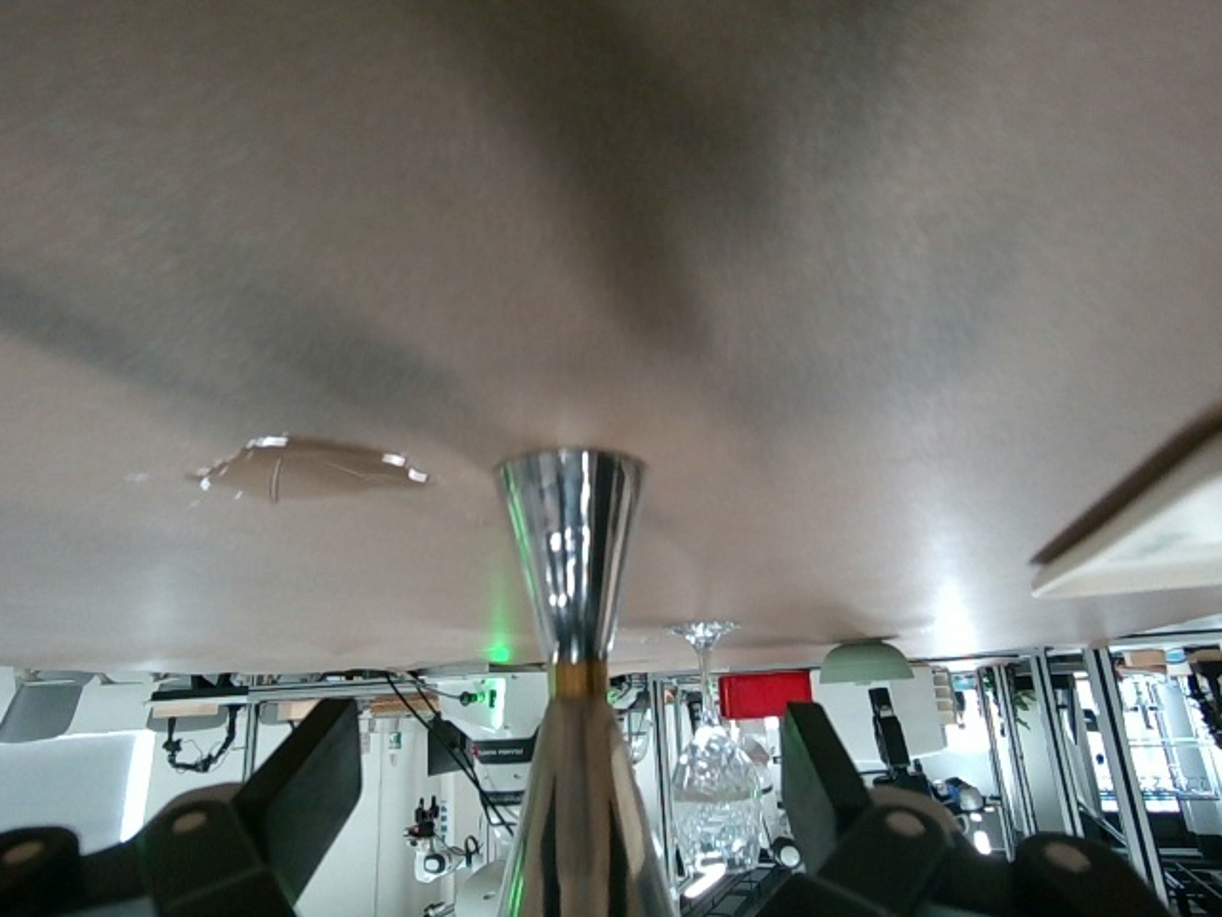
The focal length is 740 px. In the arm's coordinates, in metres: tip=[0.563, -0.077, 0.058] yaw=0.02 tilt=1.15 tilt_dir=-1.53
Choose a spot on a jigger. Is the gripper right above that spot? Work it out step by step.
Jigger: pixel (569, 631)
Spot straight below the gripper: (570, 746)
Gap right in the picture: about 0.001 m
Gap up in the picture: about -0.006 m, ignoring height (the point only appears above the landing spot because of the viewpoint)
Picture right, in the arm's axes = (cos(yaw), sin(yaw)) = (cos(0.02), sin(0.02)) = (1.000, 0.020)
Picture up, in the arm's axes = (-sin(yaw), cos(yaw)) = (-0.020, 1.000)
Move = gap right * picture right + gap up * picture up = 0.001 * (1.000, 0.020) + (-0.006) * (-0.020, 1.000) = (0.001, -0.006) m
Goal = tip + move = (0.563, -0.077) + (0.001, -0.006) = (0.564, -0.083) m
Distance to move = sqrt(0.001^2 + (-0.006)^2) = 0.006 m
Lined up (within 0.02 m)? 0.006 < 0.02, so yes
